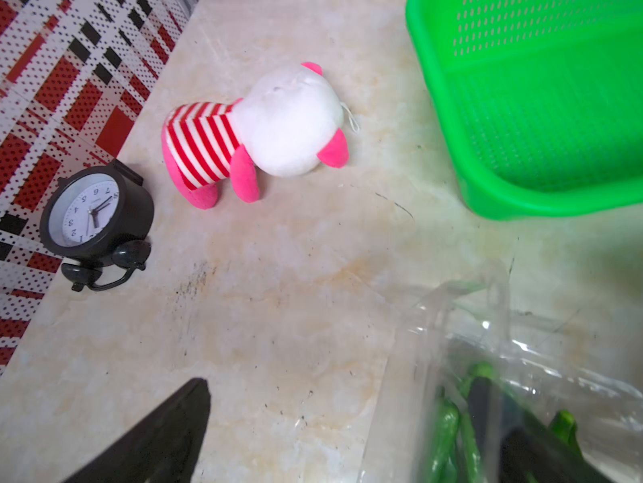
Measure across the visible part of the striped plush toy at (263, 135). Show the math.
Physical size ≈ 19.3 cm
Edges: (169, 172), (344, 105)
Size in pixels = √((344 - 169)² + (172 - 105)²) = 187 px
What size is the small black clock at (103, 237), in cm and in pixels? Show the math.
Physical size ≈ 13.4 cm
Edges: (78, 172), (121, 283)
Size in pixels = √((121 - 78)² + (283 - 172)²) = 119 px
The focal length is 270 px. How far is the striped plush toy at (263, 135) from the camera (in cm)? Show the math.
Distance = focal length × physical size / size in pixels = 270 × 19.3 / 187 = 27.9 cm
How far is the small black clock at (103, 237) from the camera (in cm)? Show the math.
Distance = focal length × physical size / size in pixels = 270 × 13.4 / 119 = 30.4 cm
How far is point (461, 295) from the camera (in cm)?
25.5
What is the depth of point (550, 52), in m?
0.327
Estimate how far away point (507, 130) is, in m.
0.300
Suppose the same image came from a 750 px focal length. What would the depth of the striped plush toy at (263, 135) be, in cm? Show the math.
Distance = focal length × physical size / size in pixels = 750 × 19.3 / 187 = 77.4 cm
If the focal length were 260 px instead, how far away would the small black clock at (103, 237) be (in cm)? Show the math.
Distance = focal length × physical size / size in pixels = 260 × 13.4 / 119 = 29.3 cm
